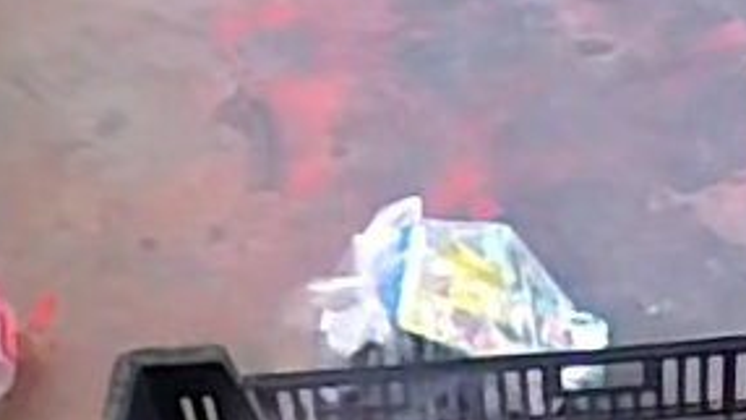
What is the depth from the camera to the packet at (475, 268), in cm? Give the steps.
Edge pixels: (316, 331), (606, 325)
True size across the line of sight ≈ 20.3 cm
Size in the image = √((606 − 316)² + (331 − 325)²) = 290 px
Focal length ≈ 1510 px
Depth = focal length × true size ÷ size in the image = 1510 × 20.3 ÷ 290 = 105.7 cm
